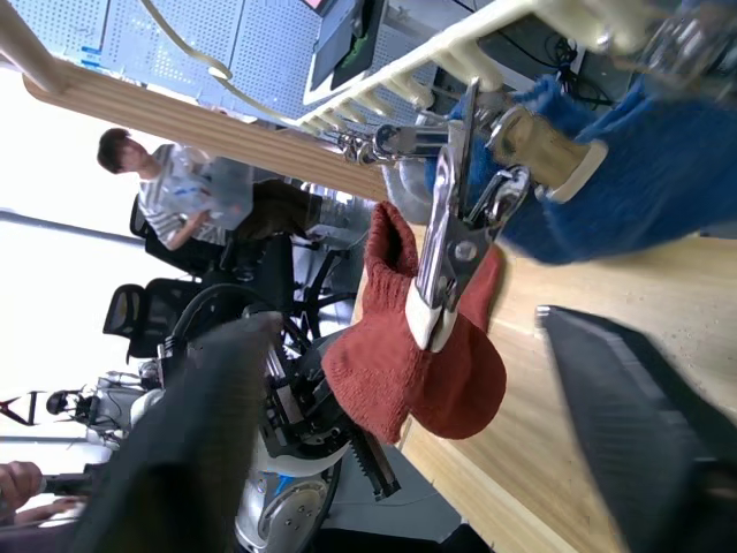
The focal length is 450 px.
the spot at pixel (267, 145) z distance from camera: 539mm
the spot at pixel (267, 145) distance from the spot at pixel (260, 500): 394mm
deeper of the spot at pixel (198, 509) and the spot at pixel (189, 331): the spot at pixel (189, 331)
